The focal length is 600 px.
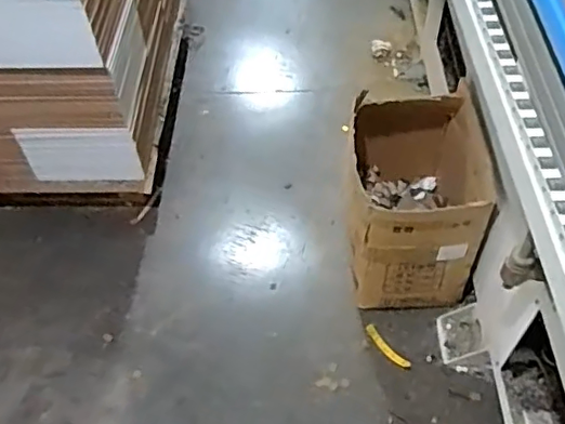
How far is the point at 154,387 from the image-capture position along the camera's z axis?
1.801 meters

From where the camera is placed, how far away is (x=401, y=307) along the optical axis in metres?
1.865

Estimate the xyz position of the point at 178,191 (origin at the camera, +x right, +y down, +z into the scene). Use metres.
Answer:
(-0.398, -0.076, 2.302)

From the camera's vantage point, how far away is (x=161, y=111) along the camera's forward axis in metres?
2.403

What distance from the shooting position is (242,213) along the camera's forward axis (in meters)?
2.250

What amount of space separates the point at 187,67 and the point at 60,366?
58.88 inches

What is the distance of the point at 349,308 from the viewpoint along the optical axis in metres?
1.974

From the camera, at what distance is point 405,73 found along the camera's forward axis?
268.1cm

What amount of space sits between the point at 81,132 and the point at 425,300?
1.283 metres

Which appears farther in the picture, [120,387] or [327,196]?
[327,196]

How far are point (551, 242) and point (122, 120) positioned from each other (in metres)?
1.356

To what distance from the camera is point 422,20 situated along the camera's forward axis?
8.507 ft

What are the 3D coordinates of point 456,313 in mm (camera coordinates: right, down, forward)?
(542, 315, 1884)

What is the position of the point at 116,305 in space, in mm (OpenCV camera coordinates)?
(-548, 309, 1994)

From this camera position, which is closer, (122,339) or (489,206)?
(489,206)

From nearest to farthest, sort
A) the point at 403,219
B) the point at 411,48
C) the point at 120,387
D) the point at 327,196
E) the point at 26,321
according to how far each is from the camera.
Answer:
the point at 403,219
the point at 120,387
the point at 26,321
the point at 327,196
the point at 411,48

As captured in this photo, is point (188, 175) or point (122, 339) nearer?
point (122, 339)

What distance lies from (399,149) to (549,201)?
3.511 feet

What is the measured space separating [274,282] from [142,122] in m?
0.732

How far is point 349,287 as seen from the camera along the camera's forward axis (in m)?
2.016

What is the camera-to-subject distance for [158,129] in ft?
7.710

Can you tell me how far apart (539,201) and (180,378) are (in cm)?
118.9

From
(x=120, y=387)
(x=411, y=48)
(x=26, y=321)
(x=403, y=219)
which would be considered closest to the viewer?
(x=403, y=219)
